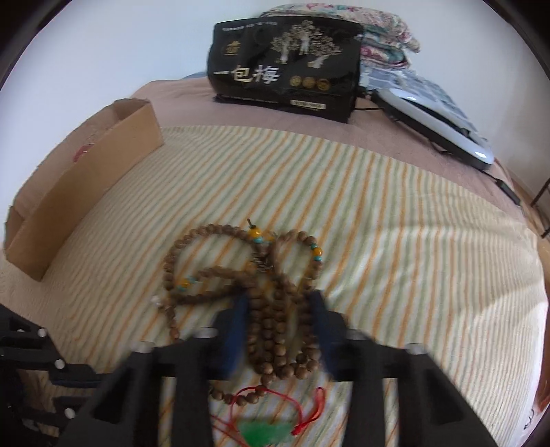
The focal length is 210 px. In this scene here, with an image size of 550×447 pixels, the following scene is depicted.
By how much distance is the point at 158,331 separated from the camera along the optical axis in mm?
109

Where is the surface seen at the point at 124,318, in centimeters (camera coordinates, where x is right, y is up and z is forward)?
(-10.5, -5.5, 11.2)

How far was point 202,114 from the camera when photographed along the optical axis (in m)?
0.27

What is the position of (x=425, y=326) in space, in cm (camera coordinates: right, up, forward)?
(9.7, -5.7, 10.3)

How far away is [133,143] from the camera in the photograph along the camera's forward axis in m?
0.19

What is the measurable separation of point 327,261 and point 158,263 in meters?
0.12

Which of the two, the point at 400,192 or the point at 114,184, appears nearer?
the point at 400,192

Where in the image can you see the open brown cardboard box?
[85, 178]

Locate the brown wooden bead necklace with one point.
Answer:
(275, 329)

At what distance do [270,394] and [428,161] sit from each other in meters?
0.29

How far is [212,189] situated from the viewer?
172mm

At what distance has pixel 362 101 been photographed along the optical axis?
294mm

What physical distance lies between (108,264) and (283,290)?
0.474 feet

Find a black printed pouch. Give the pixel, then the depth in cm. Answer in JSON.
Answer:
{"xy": [285, 65], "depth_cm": 21.5}

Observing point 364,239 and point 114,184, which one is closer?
point 364,239

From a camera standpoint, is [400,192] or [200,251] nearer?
[200,251]

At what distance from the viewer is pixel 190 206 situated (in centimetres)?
16.2

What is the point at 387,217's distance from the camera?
149 mm

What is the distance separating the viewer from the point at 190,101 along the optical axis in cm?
31.4

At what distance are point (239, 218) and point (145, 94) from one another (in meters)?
0.56
